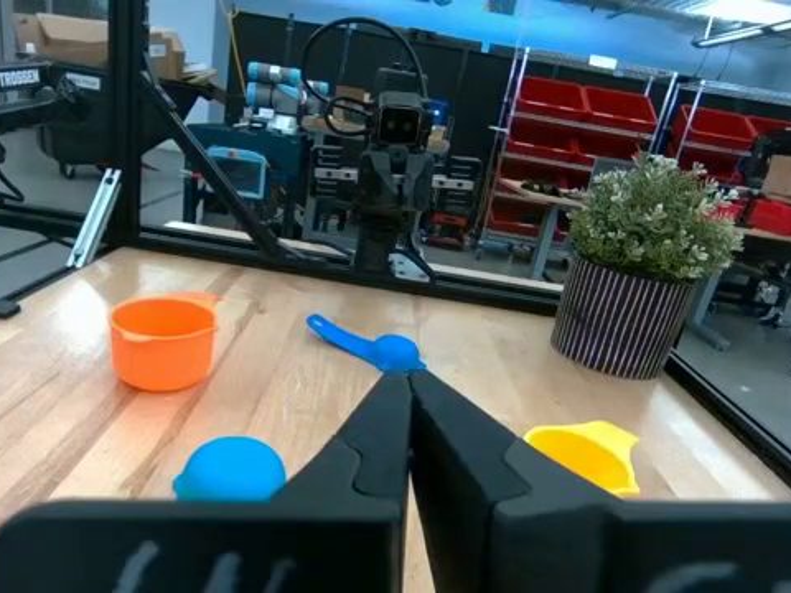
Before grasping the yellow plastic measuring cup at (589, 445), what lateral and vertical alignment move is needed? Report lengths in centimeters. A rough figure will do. Move the gripper 16 cm to the right and 18 cm down.
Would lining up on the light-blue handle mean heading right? no
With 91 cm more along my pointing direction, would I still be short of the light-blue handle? no
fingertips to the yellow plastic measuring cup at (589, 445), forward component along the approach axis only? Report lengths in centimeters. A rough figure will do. About 22 cm, forward only.
